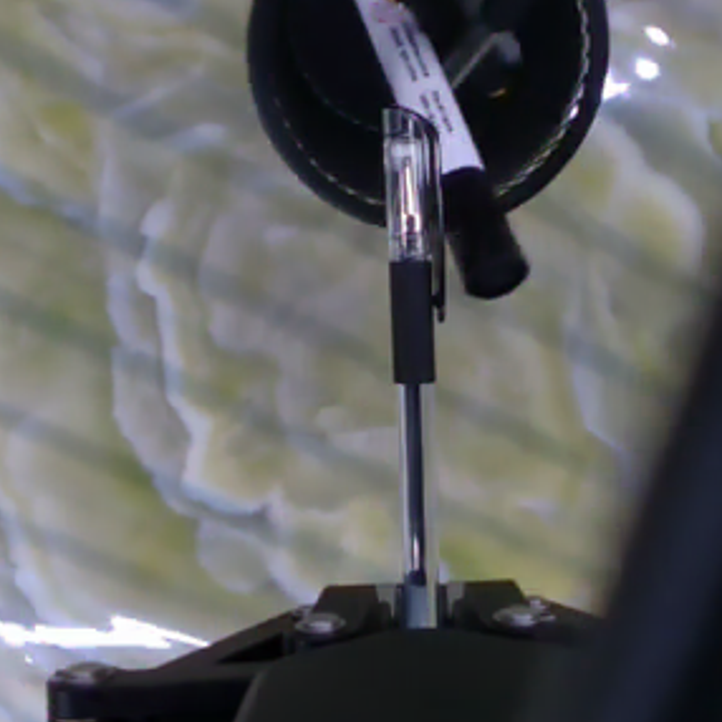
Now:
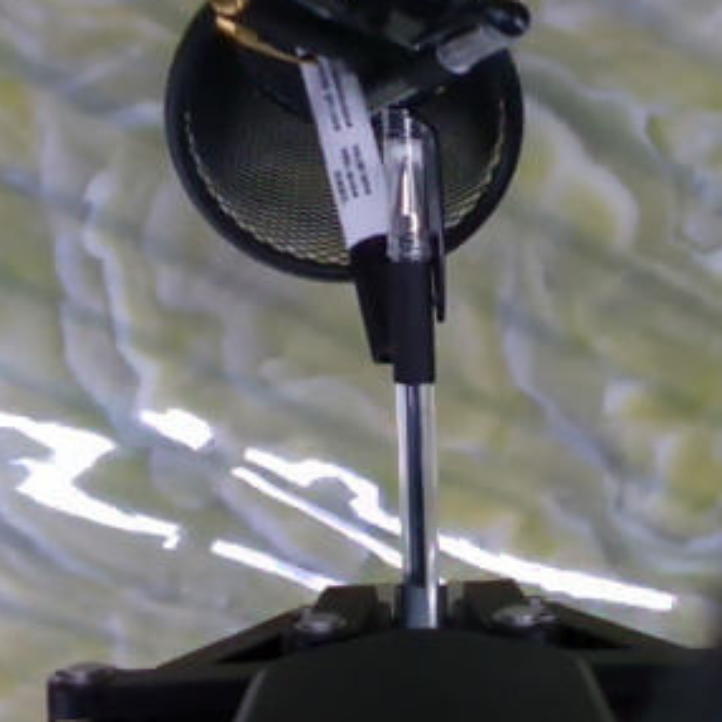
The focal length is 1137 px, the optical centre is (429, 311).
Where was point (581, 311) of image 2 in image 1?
[650, 341]
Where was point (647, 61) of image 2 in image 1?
[702, 64]
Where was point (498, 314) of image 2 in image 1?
[564, 346]
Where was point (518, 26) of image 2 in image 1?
out of view
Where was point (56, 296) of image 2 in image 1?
[107, 341]
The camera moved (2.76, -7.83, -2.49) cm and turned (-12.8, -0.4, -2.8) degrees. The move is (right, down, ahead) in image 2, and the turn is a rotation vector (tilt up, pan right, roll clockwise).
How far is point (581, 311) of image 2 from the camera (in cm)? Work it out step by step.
Match in image 1: (650, 341)
Lens distortion: small
Without the rotation = (650, 341) rotated by (12.8, 0.4, 2.8) degrees = (667, 95)
Disparity in y = 95 − 311 = -216 px
Pixels from centre = 95 − 311 = -216 px
Depth = (focal length × move down − pixels from centre × move ahead) ÷ disparity = (1137 × (-7.83) − (-216) × (-2.49)) ÷ (-216) = (-8902.71 − 537.84) ÷ (-216) = -9440.55 ÷ (-216) = 43.7 cm
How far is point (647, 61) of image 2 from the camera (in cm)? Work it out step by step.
Match in image 1: (702, 64)
Lens distortion: small
Without the rotation = (702, 64) rotated by (12.8, 0.4, 2.8) degrees = (751, -206)
Disparity in y = -206 − 61 = -267 px
Pixels from centre = -206 − 311 = -517 px
Depth = (focal length × move down − pixels from centre × move ahead) ÷ disparity = (1137 × (-7.83) − (-517) × (-2.49)) ÷ (-267) = (-8902.71 − 1287.33) ÷ (-267) = -10190.04 ÷ (-267) = 38.2 cm
